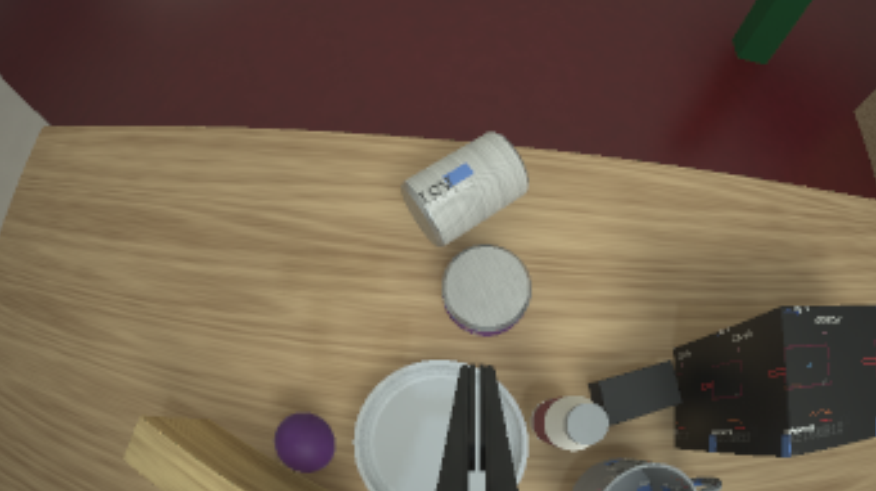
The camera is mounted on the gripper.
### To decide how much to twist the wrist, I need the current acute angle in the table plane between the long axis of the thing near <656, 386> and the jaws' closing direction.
12°

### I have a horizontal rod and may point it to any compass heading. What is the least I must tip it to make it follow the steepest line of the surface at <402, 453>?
0°

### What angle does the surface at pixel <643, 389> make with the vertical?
90°

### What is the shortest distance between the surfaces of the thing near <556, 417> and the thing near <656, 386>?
2 centimeters

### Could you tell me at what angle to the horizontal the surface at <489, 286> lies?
0°

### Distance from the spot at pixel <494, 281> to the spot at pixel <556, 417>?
15 centimeters

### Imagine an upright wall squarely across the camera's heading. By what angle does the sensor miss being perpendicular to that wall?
20°

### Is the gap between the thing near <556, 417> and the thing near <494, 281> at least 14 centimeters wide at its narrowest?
No

